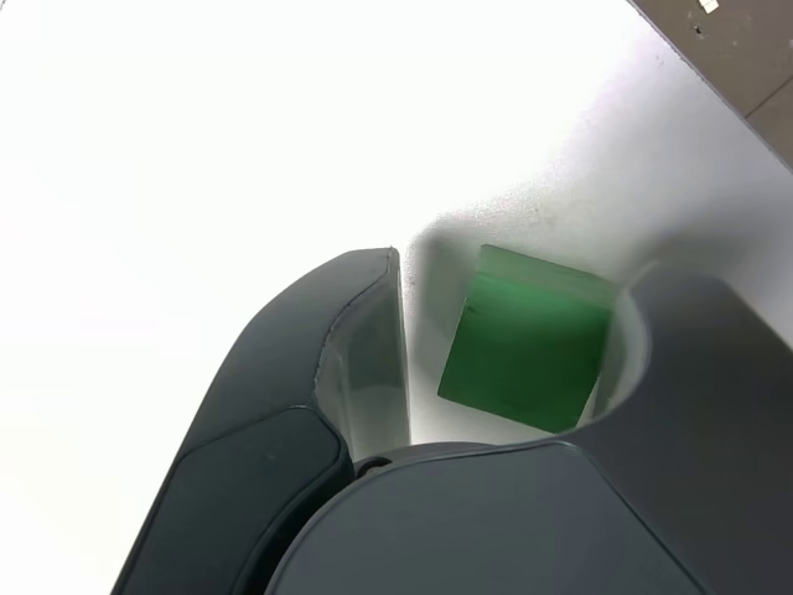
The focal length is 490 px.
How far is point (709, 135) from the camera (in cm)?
13.9
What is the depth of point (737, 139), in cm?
13.8
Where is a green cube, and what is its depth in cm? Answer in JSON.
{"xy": [527, 339], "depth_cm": 12.7}
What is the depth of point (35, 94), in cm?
18.3
